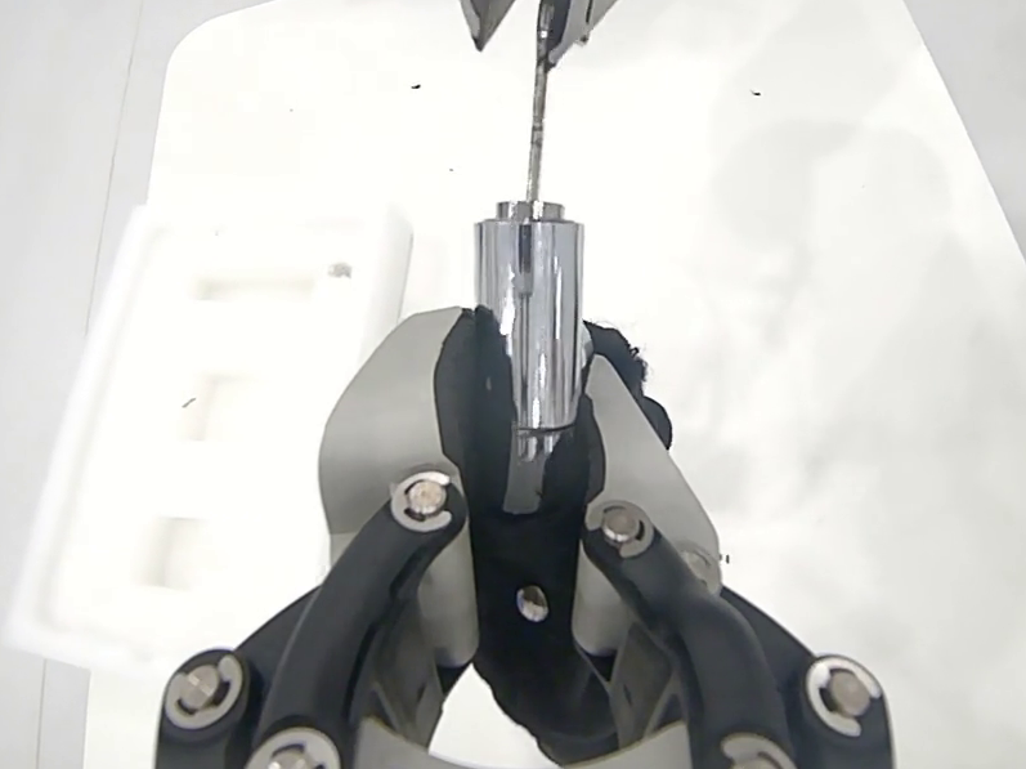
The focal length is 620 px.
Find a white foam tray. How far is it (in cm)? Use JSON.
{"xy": [182, 527], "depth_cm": 36.3}
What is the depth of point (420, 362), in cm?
10.5
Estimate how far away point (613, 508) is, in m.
0.091
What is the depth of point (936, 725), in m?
0.286
